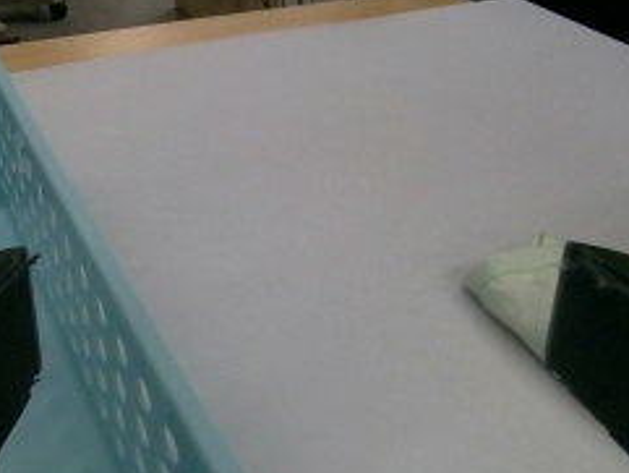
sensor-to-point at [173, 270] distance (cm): 26.3
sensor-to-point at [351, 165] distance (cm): 35.9
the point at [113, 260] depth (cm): 14.9
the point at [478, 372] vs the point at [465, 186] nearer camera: point at [478, 372]
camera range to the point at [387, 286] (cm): 28.3
